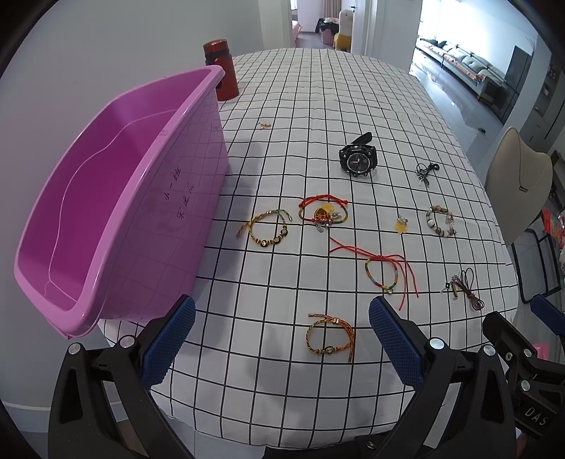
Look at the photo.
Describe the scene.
A table with a grid-patterned cover holds several bracelets, a black watch and a dark red bottle or jar. A big open bin stands at the left, and black robot arms or gripper parts show along the bottom and right. Behind the table are a chair and other parts of a room.
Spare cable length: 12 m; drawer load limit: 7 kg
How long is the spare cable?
The spare cable is 12 m long.
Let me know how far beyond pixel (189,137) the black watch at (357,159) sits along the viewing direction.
12.4 centimeters behind.
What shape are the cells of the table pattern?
They are roughly square.
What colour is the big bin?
Pinkish purple
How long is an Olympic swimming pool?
An Olympic swimming pool is 50 metres long.
